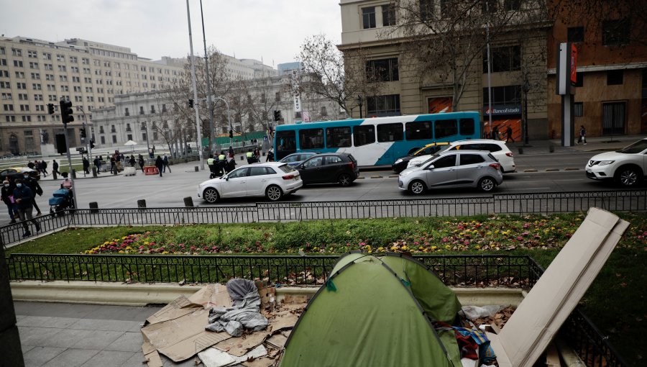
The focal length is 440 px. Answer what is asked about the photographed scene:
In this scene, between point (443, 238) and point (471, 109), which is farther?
point (471, 109)

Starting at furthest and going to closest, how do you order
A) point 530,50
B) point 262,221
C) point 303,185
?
point 530,50 → point 303,185 → point 262,221

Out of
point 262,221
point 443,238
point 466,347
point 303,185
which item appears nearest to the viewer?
point 466,347

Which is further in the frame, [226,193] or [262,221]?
[226,193]

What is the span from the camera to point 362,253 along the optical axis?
5.47 metres

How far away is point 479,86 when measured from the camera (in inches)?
1512

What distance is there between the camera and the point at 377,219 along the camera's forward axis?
38.1ft

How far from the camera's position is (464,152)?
53.2 feet

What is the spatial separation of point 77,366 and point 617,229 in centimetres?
679

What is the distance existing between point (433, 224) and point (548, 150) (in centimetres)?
2415

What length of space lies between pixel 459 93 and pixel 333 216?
74.4ft

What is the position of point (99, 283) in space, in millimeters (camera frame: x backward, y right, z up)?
(-8305, -4230, -1894)

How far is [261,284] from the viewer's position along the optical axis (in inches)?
290

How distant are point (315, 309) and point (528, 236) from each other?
19.7 ft

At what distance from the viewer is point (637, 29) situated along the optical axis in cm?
3209

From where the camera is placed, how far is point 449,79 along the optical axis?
3844 cm

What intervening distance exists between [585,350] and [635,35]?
114ft

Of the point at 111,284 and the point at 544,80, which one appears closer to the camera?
the point at 111,284

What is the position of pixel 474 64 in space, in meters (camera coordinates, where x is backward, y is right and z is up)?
(-38.12, 13.12, 10.32)

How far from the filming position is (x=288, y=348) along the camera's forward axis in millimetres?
5070

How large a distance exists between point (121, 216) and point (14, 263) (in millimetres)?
5638

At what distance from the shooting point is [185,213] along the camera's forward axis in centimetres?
1490

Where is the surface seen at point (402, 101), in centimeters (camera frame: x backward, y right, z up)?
(-3972, 711, 737)
